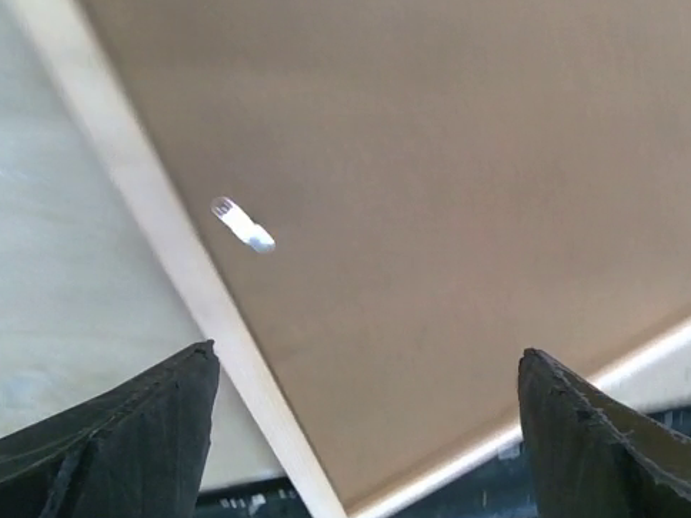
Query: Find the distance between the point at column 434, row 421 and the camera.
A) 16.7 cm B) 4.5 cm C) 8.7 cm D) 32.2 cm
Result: D
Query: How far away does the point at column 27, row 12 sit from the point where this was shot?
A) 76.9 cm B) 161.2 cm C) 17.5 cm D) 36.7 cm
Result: C
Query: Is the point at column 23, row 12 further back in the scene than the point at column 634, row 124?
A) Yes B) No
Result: B
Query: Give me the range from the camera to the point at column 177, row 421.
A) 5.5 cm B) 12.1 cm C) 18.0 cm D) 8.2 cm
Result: B
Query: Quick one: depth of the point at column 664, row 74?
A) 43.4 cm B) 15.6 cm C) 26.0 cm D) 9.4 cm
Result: C
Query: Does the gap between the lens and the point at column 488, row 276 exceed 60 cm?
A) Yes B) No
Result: B
